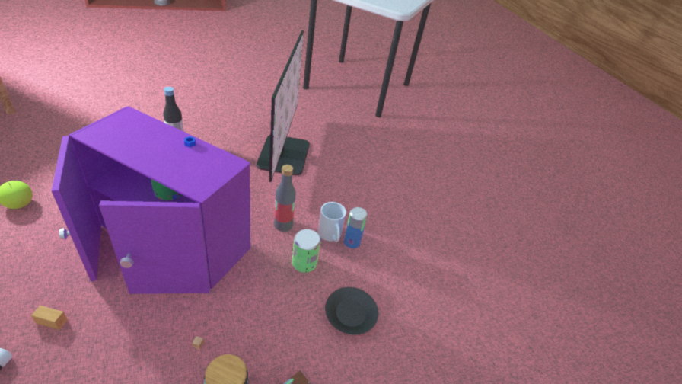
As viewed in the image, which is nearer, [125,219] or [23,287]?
[125,219]

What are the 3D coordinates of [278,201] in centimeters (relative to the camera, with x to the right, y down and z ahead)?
(-18.2, 2.8, 121.8)

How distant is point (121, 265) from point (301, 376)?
0.477m

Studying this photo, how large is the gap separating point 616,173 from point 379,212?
3.770ft

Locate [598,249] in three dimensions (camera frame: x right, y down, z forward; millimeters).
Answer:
(890, 199, 1438)

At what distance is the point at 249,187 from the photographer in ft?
3.497

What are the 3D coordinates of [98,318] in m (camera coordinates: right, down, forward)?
(-0.588, 0.305, 1.009)

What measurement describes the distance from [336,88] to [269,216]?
929 mm

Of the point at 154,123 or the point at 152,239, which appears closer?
the point at 152,239

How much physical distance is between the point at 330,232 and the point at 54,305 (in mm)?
731

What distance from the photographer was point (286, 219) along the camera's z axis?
1.263m

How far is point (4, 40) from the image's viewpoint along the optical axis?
6.298 feet

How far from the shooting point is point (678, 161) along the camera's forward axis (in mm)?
1964

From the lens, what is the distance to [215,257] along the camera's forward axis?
1054 mm

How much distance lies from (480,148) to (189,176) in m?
1.288

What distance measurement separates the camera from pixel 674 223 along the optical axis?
1.607 m

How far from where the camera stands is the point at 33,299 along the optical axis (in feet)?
3.350

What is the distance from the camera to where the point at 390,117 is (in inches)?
74.60

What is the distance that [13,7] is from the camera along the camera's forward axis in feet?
7.179

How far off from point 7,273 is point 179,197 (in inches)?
18.16

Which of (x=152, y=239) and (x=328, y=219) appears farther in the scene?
(x=328, y=219)
